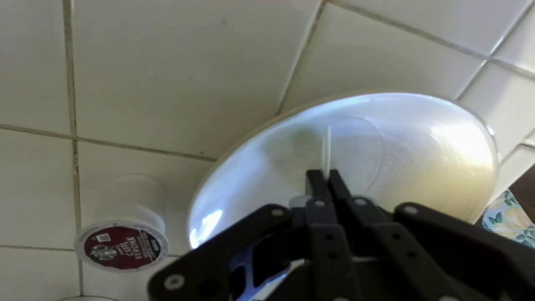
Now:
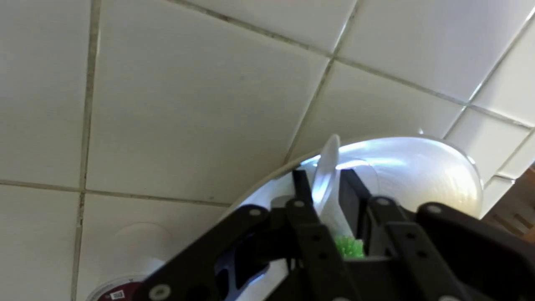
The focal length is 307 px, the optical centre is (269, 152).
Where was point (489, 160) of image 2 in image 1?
[513, 126]
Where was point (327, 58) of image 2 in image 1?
[319, 0]
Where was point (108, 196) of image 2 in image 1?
[99, 145]
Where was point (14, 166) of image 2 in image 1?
[6, 110]
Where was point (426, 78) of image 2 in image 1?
[437, 25]
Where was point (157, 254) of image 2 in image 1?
[149, 205]
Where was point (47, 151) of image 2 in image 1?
[35, 96]
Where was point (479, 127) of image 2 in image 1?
[503, 86]
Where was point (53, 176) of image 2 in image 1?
[44, 122]
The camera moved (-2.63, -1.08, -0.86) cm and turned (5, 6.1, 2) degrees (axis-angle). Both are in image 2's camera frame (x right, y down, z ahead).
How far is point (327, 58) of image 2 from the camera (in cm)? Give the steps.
In image 1: (319, 0)
Lens distortion: small
Corrected for the turn = (319, 0) rotated by (-5, -6.1, -2) degrees = (280, 32)
Disparity in x = 280 - 327 = -47 px
Pixels from centre = 280 - 269 = 11 px
Depth = (focal length * move right - pixels from centre * move ahead) / disparity = (307 * (-2.63) - 11 * (-0.86)) / (-47) = (-807.41 - (-9.46)) / (-47) = -797.95 / (-47) = 17.0 cm
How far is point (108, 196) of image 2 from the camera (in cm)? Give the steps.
In image 1: (99, 145)
Lens distortion: small
Corrected for the turn = (99, 145) rotated by (-5, -6.1, -2) degrees = (53, 179)
Disparity in x = 53 - 108 = -55 px
Pixels from centre = 53 - 269 = -216 px
Depth = (focal length * move right - pixels from centre * move ahead) / disparity = (307 * (-2.63) - (-216) * (-0.86)) / (-55) = (-807.41 - 185.76) / (-55) = -993.17 / (-55) = 18.1 cm
